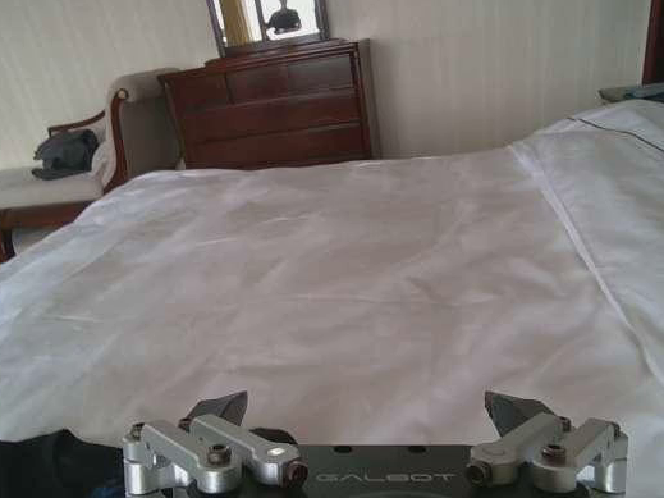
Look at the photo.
[INFO] width (the black fabric seen at (x=65, y=154)): 37 cm
[INFO] camera range to the black fabric seen at (x=65, y=154): 307 cm
